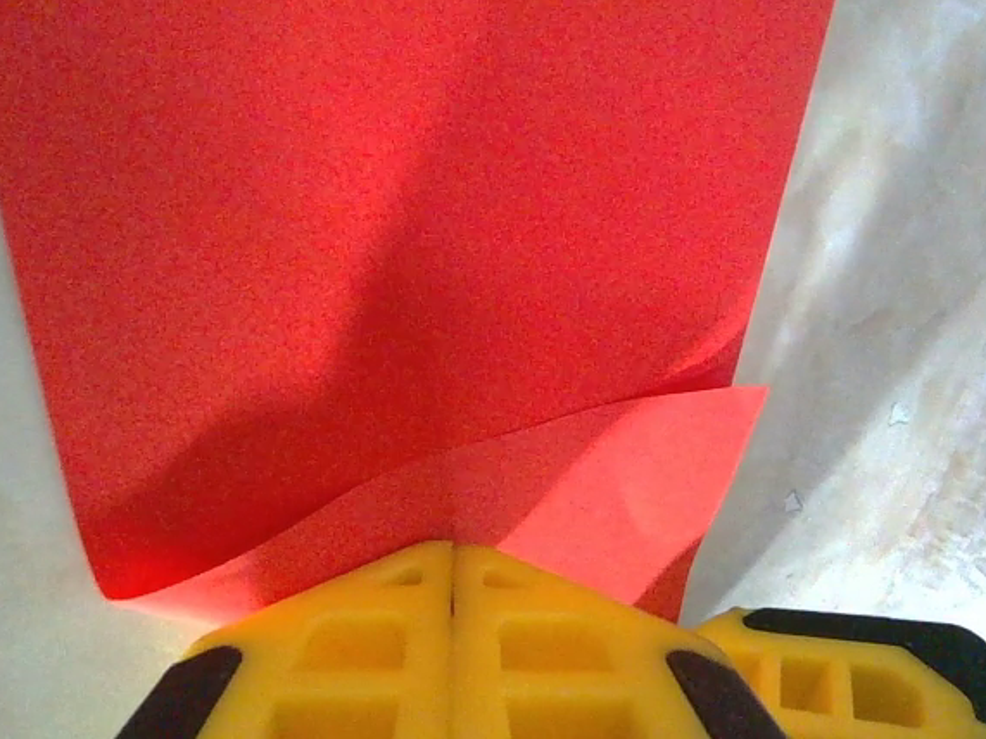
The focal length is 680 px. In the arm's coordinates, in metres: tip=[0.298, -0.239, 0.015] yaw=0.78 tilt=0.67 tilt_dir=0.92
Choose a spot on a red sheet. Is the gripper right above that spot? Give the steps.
Red sheet: at (373, 194)
Spot straight below the gripper: (447, 572)
Gap right in the picture ~ -0.010 m
Gap up in the picture ~ 0.054 m
Picture right, in the arm's axes = (cos(yaw), sin(yaw)) = (cos(0.78), sin(0.78)) = (0.711, 0.703)
Picture up, in the arm's axes = (-sin(yaw), cos(yaw)) = (-0.703, 0.711)
Move = gap right * picture right + gap up * picture up = -0.010 * (0.711, 0.703) + 0.054 * (-0.703, 0.711) = (-0.045, 0.031) m
New position = tip + move = (0.298, -0.239) + (-0.045, 0.031) = (0.253, -0.208) m
Length of the move = sqrt((-0.045)**2 + 0.031**2) = 0.055 m
Lined up (within 0.02 m)? 0.055 >= 0.02, so no
